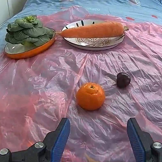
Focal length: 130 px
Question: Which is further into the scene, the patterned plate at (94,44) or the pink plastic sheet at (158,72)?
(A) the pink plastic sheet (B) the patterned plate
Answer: (B)

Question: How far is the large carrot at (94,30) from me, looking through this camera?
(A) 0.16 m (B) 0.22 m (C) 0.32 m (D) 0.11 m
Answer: (C)

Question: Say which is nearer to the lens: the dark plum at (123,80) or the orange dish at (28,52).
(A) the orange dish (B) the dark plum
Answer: (B)

